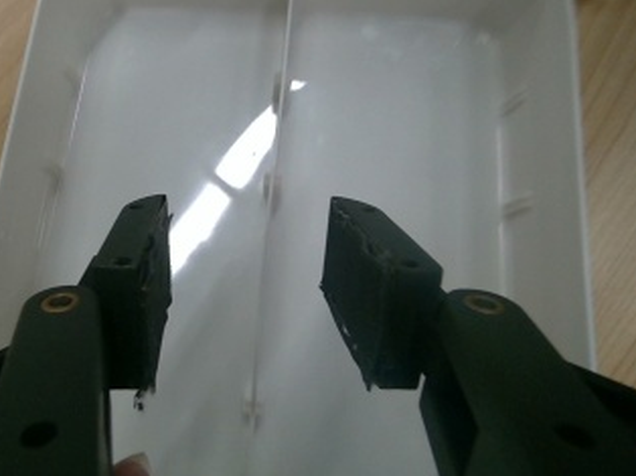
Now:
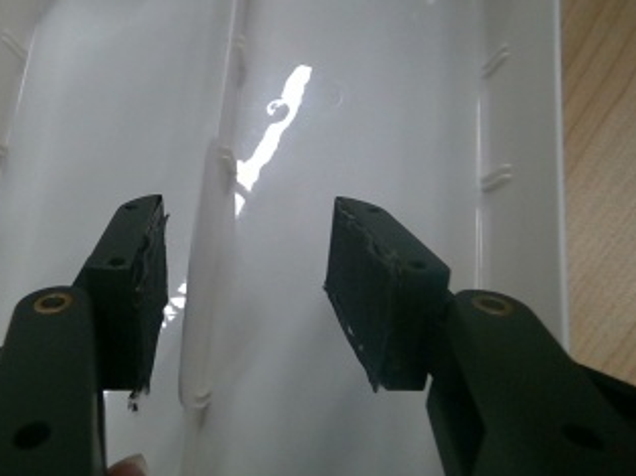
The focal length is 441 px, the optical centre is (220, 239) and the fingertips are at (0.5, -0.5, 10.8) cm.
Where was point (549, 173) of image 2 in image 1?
[568, 202]
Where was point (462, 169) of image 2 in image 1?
[486, 196]
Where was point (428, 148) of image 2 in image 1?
[454, 177]
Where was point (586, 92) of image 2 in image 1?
[594, 130]
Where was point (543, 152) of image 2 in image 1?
[562, 184]
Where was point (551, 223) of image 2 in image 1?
[571, 247]
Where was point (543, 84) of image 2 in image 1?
[560, 123]
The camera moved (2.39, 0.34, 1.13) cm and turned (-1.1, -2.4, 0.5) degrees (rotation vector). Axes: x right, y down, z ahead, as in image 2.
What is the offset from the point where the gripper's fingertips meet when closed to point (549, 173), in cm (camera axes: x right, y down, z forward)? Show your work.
In image 1: (568, 202)
Lens distortion: small
Corrected for the turn = (568, 202) rotated by (1.1, 2.4, -0.5) degrees = (599, 189)
Parallax in x = 599 - 549 = 50 px
Pixels from centre = 599 - 220 = 379 px
Depth = (focal length * move right - pixels from centre * move ahead) / parallax = (441 * 2.39 - 379 * 1.13) / 50 = (1053.99 - 428.27) / 50 = 625.72 / 50 = 12.5 cm
Right of the camera ≈ 9.5 cm
Down from the camera ≈ -1.9 cm
From the fingertips = (right, down, depth) - fingertips = (9.5, -1.9, 12.5) - (0.5, -0.5, 10.8) = (9.0, -1.4, 1.7) cm
Between the fingers? no
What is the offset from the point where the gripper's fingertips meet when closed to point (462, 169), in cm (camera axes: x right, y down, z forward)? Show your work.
In image 1: (486, 196)
Lens distortion: small
Corrected for the turn = (486, 196) rotated by (1.1, 2.4, -0.5) degrees = (512, 184)
Parallax in x = 512 - 462 = 50 px
Pixels from centre = 512 - 220 = 292 px
Depth = (focal length * move right - pixels from centre * move ahead) / parallax = (441 * 2.39 - 292 * 1.13) / 50 = (1053.99 - 329.96) / 50 = 724.03 / 50 = 14.5 cm
Right of the camera = (x - centre x) * depth / focal length = (462 - 220) * 14.5 / 441 = 8.0 cm
Down from the camera = (y - centre y) * depth / focal length = (169 - 239) * 14.5 / 441 = -2.3 cm
From the fingertips = (right, down, depth) - fingertips = (8.0, -2.3, 14.5) - (0.5, -0.5, 10.8) = (7.5, -1.8, 3.7) cm
Between the fingers? no
